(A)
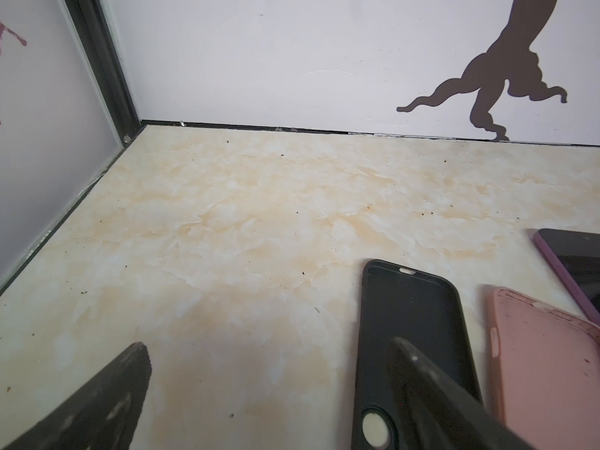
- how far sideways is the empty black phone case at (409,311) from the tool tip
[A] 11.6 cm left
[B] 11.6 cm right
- B
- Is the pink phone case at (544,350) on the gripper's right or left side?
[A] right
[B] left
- A
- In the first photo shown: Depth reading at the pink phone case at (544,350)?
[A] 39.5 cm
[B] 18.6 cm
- B
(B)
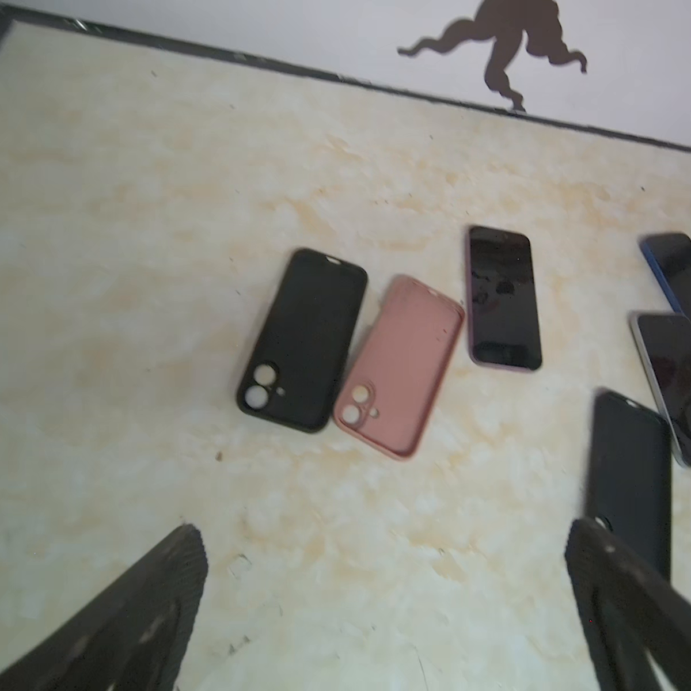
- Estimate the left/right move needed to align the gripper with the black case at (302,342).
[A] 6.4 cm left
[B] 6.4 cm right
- A
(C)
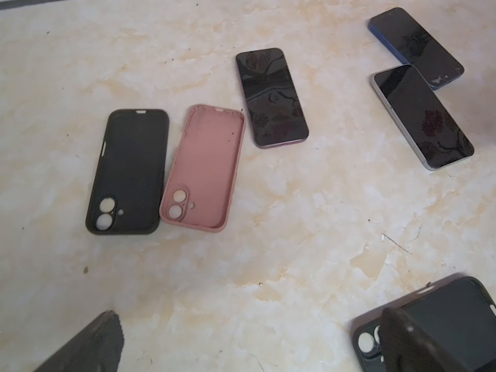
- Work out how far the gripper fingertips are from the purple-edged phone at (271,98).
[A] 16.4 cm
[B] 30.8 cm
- B
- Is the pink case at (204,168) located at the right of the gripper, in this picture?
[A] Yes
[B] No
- B
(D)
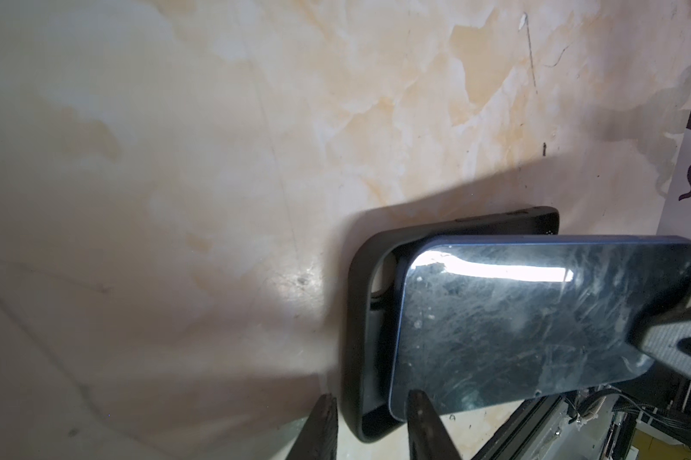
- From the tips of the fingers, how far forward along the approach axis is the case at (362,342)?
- 0.9 cm.
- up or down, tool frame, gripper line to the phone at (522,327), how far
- 1.0 cm up.
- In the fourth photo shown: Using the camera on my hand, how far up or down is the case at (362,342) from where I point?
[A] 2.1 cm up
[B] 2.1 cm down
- A
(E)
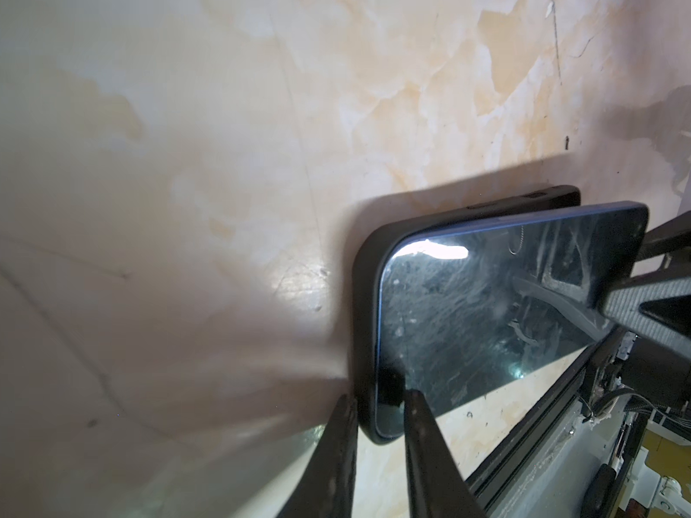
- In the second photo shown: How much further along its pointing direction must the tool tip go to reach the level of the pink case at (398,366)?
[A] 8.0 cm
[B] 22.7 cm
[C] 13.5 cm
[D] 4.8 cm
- B
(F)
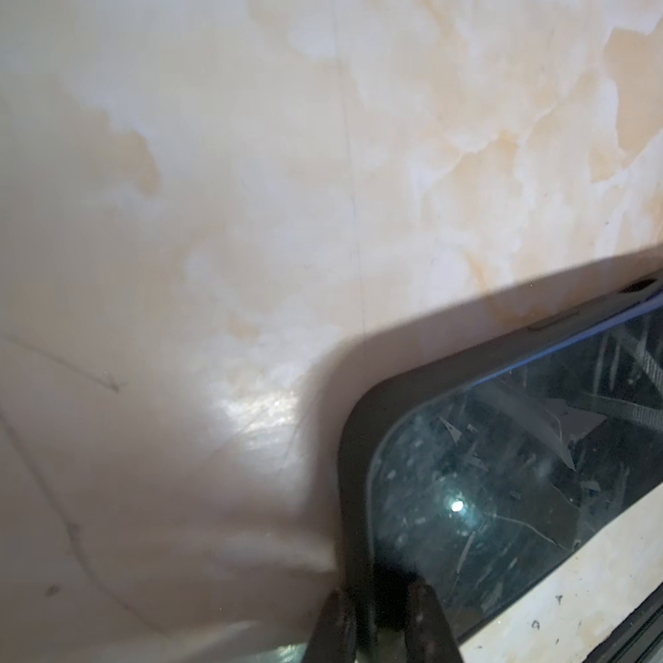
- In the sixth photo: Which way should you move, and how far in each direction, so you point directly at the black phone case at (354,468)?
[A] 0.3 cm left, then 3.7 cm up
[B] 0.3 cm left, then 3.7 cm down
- A
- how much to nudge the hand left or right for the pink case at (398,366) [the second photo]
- 1.7 cm right.
